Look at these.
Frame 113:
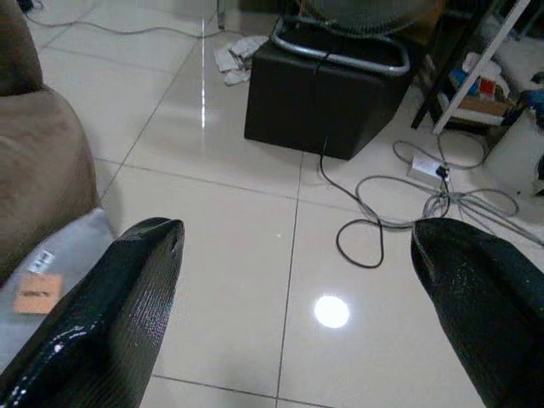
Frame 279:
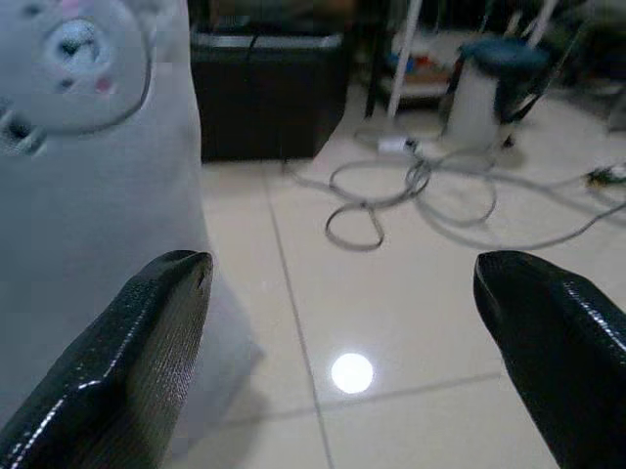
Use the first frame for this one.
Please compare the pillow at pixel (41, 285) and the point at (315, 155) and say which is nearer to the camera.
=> pillow at pixel (41, 285)
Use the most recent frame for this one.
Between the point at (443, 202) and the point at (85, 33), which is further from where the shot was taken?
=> point at (443, 202)
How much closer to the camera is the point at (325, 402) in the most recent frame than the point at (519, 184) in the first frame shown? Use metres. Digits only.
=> 0.491
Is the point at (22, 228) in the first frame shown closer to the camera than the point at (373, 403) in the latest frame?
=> yes
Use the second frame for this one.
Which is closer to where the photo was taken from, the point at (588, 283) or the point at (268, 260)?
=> point at (588, 283)
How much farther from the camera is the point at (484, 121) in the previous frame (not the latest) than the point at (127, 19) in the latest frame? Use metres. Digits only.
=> 1.018
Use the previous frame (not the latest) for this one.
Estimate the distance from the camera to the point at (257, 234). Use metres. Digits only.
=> 0.929
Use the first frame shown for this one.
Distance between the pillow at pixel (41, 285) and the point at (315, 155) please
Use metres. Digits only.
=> 0.889
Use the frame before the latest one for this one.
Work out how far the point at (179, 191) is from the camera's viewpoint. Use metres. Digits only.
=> 0.980
